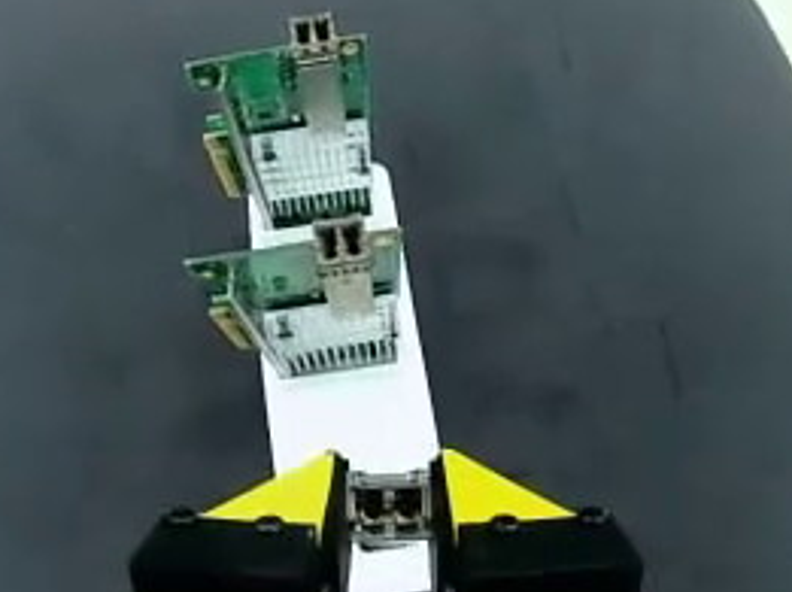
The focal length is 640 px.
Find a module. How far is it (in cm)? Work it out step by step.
Position in the image: (286, 135)
Edges: (203, 141), (367, 108)
Apparent size = sqrt((367 - 203)**2 + (141 - 108)**2) = 167 px
Actual size ~ 6.8 cm
Distance = focal length * actual size / apparent size = 640 * 6.8 / 167 = 26.1 cm
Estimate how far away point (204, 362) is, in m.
0.31
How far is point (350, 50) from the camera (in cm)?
21.8
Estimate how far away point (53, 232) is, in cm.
34.3
